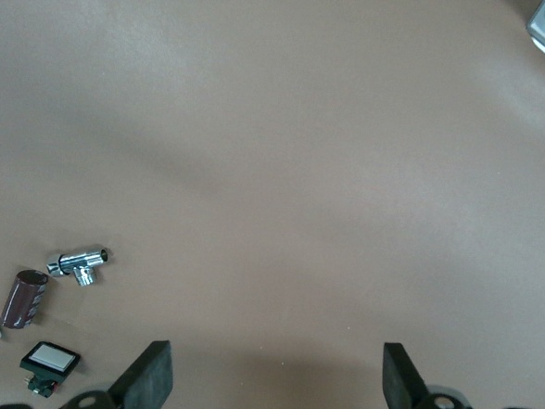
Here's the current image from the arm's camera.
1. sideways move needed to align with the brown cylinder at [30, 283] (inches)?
Best guess: 11.2 in to the left.
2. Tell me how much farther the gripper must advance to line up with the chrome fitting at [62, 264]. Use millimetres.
Around 227 mm forward.
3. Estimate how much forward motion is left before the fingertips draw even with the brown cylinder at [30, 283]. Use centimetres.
22.4 cm ahead.
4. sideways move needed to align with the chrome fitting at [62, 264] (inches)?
That's 9.8 in to the left.
